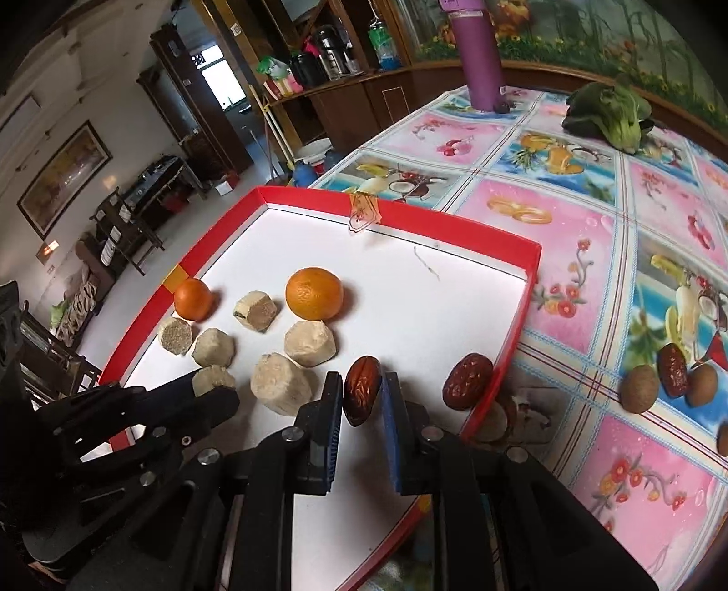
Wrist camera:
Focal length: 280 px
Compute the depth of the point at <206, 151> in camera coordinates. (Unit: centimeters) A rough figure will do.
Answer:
287
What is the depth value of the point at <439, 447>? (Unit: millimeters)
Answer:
71
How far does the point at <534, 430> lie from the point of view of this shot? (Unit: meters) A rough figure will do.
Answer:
0.10
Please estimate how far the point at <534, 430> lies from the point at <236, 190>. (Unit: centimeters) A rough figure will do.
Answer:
322
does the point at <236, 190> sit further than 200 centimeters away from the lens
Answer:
Yes
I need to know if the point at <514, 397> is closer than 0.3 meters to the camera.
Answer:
Yes
